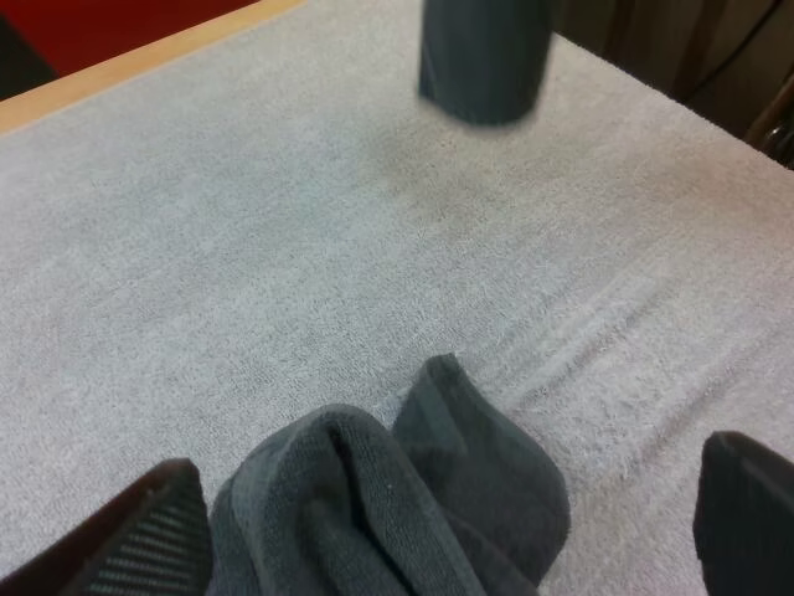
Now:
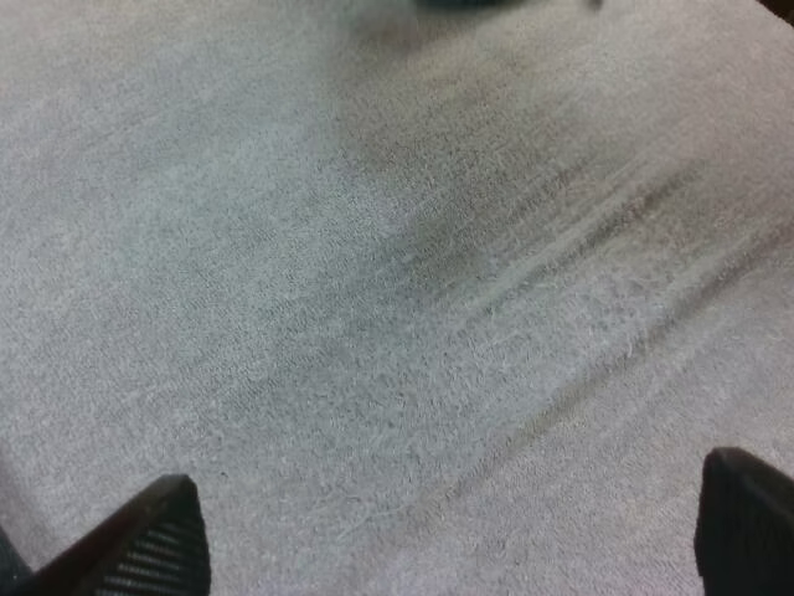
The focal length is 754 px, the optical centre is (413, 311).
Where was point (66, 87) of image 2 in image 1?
[74, 247]
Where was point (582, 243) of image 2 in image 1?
[570, 366]
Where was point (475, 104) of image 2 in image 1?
[460, 239]
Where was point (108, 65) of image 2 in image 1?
[114, 224]
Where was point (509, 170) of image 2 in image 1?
[495, 299]
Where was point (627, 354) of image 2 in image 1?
[623, 475]
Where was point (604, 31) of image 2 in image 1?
[575, 163]
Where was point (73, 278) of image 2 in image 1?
[82, 432]
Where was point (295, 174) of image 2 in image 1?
[293, 316]
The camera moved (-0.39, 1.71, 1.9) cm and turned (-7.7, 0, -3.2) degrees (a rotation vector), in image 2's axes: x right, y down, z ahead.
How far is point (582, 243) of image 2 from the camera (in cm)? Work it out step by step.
Match in image 1: (570, 366)
Lens distortion: small
Corrected for the turn = (570, 366) rotated by (7.7, 0, 3.2) degrees = (569, 273)
Shift in y = 273 - 243 = 30 px
Pixels from centre = 273 - 311 = -38 px
Depth = (focal length · move down - pixels from centre · move ahead) / shift = (754 · 1.71 - (-38) · 1.9) / 30 = (1289.34 - (-72.2)) / 30 = 1361.54 / 30 = 45.4 cm
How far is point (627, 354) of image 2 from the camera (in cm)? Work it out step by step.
Match in image 1: (623, 475)
Lens distortion: small
Corrected for the turn = (623, 475) rotated by (7.7, 0, 3.2) degrees = (612, 382)
Shift in y = 382 - 354 = 28 px
Pixels from centre = 382 - 311 = 71 px
Depth = (focal length · move down - pixels from centre · move ahead) / shift = (754 · 1.71 - 71 · 1.9) / 28 = (1289.34 - 134.9) / 28 = 1154.44 / 28 = 41.2 cm
